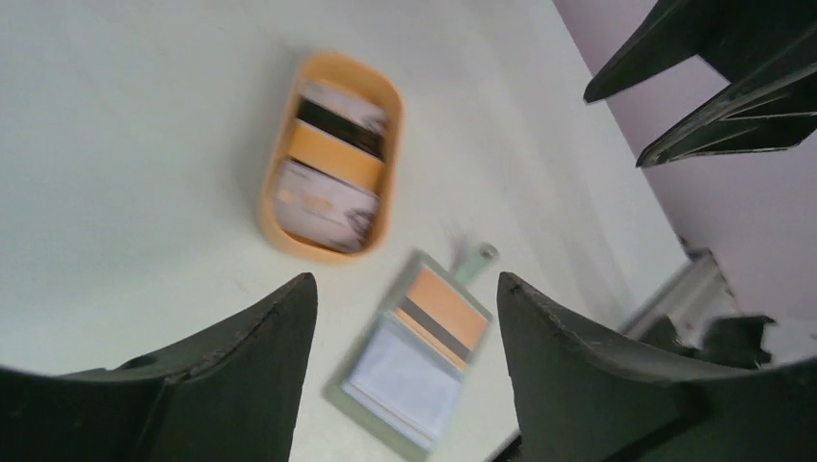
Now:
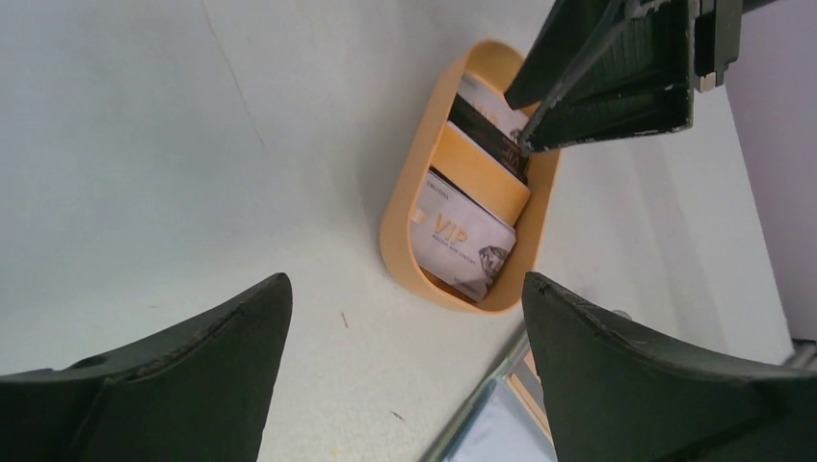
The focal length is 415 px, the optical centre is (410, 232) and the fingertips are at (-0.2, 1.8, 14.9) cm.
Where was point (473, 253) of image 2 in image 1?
[340, 218]
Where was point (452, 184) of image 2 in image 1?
[311, 167]
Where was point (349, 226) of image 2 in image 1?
[230, 212]
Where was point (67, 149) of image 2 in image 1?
out of view
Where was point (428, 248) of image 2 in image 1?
[300, 220]
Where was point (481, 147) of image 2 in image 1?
[332, 135]
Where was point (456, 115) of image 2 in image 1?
[303, 112]
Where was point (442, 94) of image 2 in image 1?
[289, 98]
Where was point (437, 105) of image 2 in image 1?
[288, 106]
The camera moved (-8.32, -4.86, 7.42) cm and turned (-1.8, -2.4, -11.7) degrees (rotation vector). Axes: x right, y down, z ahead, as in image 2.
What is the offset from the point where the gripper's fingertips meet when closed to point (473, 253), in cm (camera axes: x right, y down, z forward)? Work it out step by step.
Same point in image 1: (340, 218)
Lens distortion: small
With the camera's turn undone = (340, 218) rotated by (1.8, 2.4, 11.7) degrees = (363, 193)
Shift in x = 363 - 473 = -110 px
Pixels from centre = 363 - 410 = -47 px
Depth = (focal length · move right - pixels from centre · move ahead) / shift = (415 · (-8.32) - (-47) · 7.42) / (-110) = (-3452.8 - (-348.74)) / (-110) = -3104.06 / (-110) = 28.2 cm
Right of the camera = (x - centre x) · depth / focal length = (473 - 410) · 28.2 / 415 = 4.3 cm
Down from the camera = (y - centre y) · depth / focal length = (253 - 232) · 28.2 / 415 = 1.4 cm
From the fingertips = (right, down, depth) - fingertips = (4.3, 1.4, 28.2) - (-0.2, 1.8, 14.9) = (4.5, -0.4, 13.3) cm
Between the fingers? no
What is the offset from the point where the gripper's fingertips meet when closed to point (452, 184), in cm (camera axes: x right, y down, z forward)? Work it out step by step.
Same point in image 1: (311, 167)
Lens distortion: small
With the camera's turn undone = (311, 167) rotated by (1.8, 2.4, 11.7) degrees = (345, 137)
Shift in x = 345 - 452 = -107 px
Pixels from centre = 345 - 410 = -65 px
Depth = (focal length · move right - pixels from centre · move ahead) / shift = (415 · (-8.32) - (-65) · 7.42) / (-107) = (-3452.8 - (-482.3)) / (-107) = -2970.5 / (-107) = 27.8 cm
Right of the camera = (x - centre x) · depth / focal length = (452 - 410) · 27.8 / 415 = 2.8 cm
Down from the camera = (y - centre y) · depth / focal length = (184 - 232) · 27.8 / 415 = -3.2 cm
From the fingertips = (right, down, depth) - fingertips = (2.8, -3.2, 27.8) - (-0.2, 1.8, 14.9) = (3.0, -5.0, 12.9) cm
Between the fingers? no
